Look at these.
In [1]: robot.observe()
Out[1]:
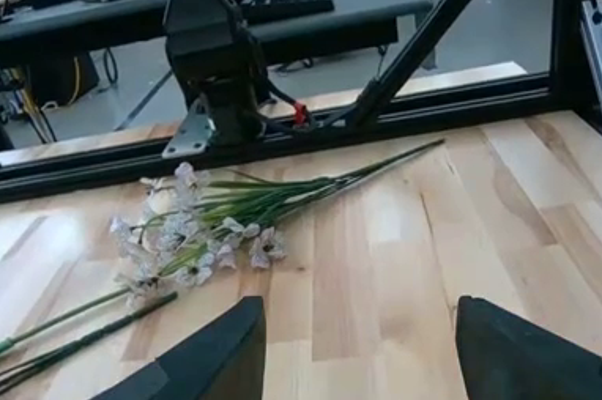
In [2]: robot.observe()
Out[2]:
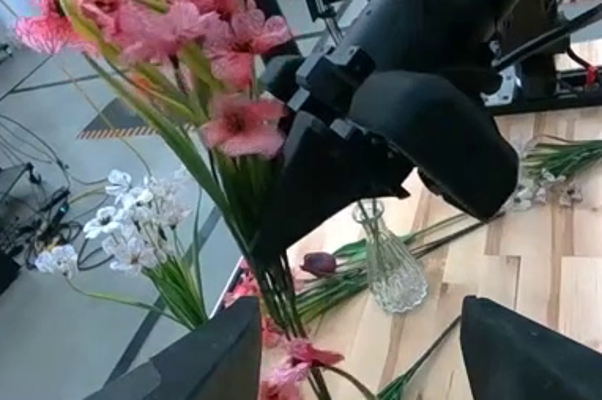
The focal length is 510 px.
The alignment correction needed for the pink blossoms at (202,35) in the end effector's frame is 5 centimeters to the left and 6 centimeters up.
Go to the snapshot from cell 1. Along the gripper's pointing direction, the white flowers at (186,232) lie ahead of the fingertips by 29 centimeters.
